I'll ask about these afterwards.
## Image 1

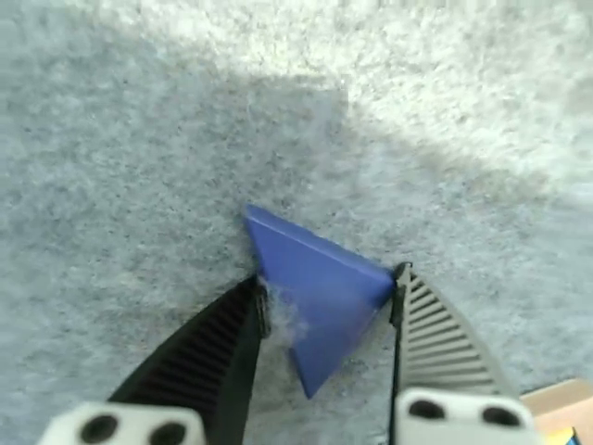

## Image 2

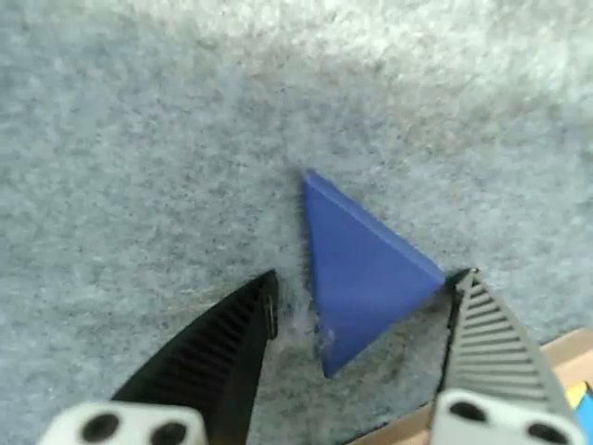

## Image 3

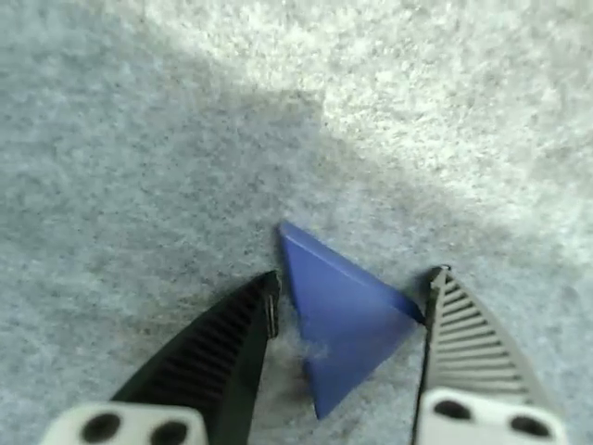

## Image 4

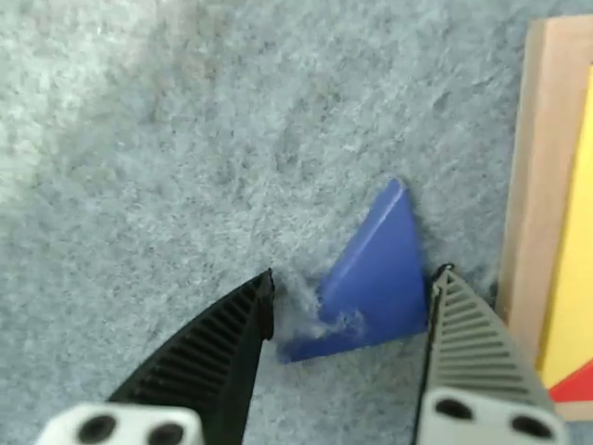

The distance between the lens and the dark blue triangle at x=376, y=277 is 12 centimetres.
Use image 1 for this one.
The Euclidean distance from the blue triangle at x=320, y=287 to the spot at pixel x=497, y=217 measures 5 centimetres.
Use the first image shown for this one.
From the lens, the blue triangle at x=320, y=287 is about 11 centimetres away.
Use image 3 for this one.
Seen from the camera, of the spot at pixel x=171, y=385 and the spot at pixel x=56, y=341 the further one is the spot at pixel x=56, y=341.
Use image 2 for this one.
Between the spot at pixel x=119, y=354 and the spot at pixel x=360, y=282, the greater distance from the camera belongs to the spot at pixel x=119, y=354.
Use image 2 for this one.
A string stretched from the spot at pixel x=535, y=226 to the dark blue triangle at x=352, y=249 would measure 5 centimetres.
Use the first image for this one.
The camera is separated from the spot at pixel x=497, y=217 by 11 centimetres.
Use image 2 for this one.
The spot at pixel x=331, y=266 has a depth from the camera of 11 centimetres.
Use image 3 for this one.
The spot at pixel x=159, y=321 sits 13 centimetres from the camera.
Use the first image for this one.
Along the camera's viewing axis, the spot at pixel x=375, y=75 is 10 centimetres out.
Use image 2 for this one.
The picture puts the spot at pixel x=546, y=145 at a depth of 10 centimetres.
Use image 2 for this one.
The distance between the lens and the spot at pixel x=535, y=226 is 11 centimetres.
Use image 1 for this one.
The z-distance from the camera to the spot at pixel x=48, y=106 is 10 centimetres.
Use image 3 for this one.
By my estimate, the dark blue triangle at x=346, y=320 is 12 centimetres from the camera.
